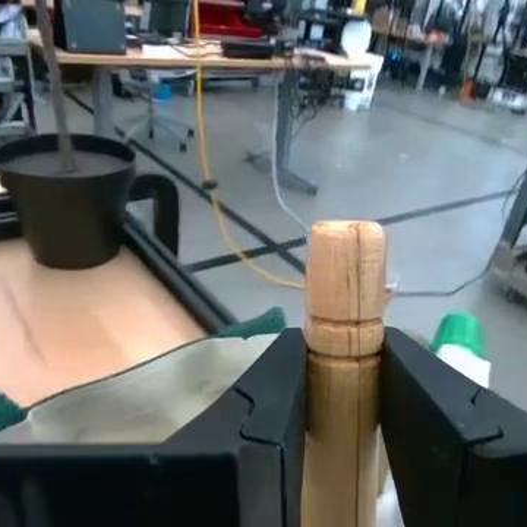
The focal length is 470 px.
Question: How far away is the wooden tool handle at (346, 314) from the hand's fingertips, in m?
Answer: 0.018

